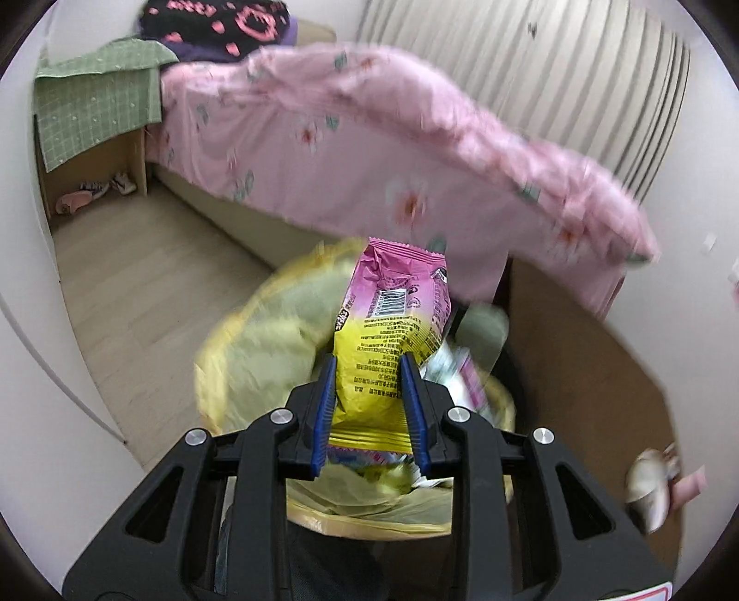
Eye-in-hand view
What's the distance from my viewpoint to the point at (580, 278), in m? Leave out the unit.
0.43
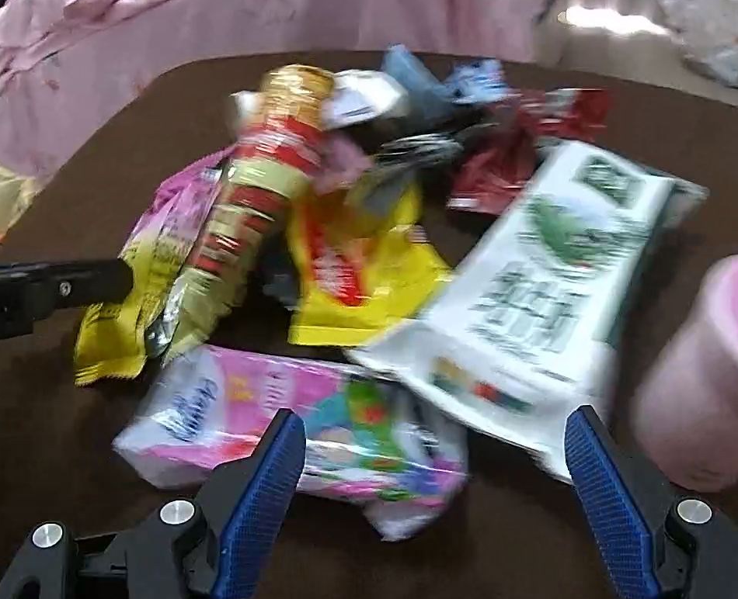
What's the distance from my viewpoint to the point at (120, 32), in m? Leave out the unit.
0.56
